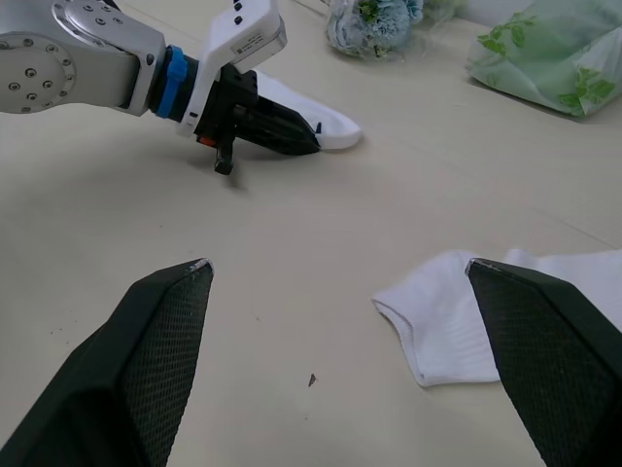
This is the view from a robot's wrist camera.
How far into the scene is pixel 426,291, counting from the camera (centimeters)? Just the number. 24.0
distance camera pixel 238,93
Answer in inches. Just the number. 11.1
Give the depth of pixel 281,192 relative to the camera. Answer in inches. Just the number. 12.0
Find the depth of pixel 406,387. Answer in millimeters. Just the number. 197
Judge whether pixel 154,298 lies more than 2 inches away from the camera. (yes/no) Yes
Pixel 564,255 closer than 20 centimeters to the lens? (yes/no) No
